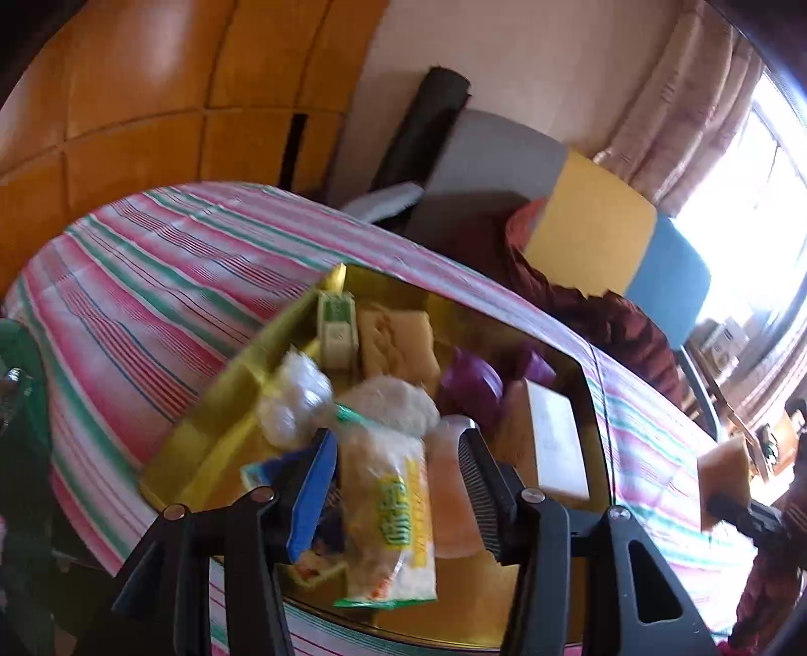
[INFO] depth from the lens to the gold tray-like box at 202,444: 0.161 metres.
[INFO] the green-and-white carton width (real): 0.031 metres.
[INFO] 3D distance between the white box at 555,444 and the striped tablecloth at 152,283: 0.411 metres.
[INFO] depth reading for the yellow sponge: 0.246 metres.
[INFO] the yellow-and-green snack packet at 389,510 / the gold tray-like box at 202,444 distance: 0.123 metres.
